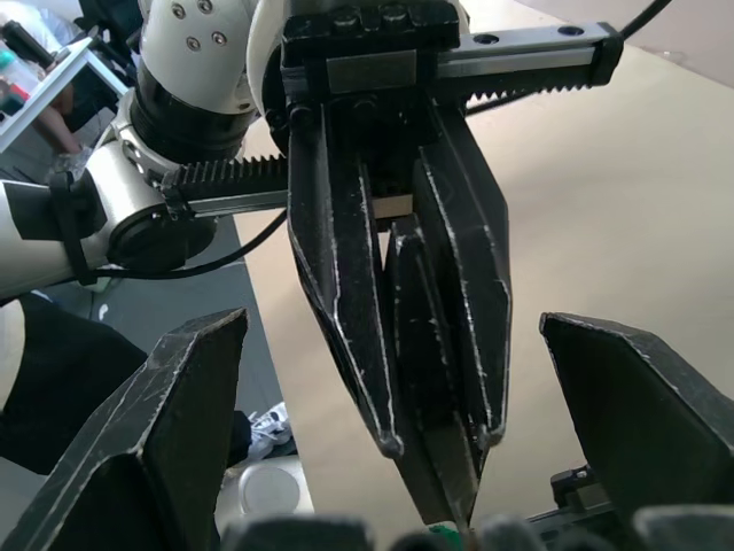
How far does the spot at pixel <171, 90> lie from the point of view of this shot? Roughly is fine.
19 centimeters.
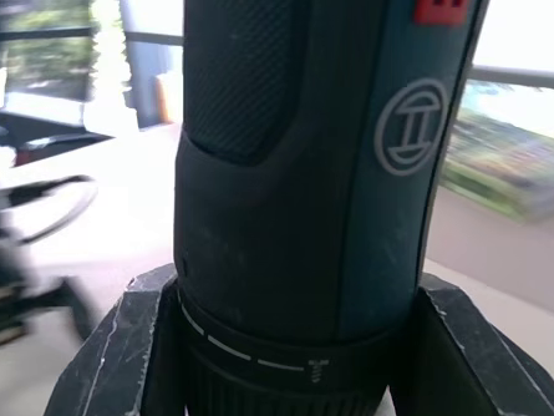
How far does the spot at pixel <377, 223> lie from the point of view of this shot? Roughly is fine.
6 centimeters.
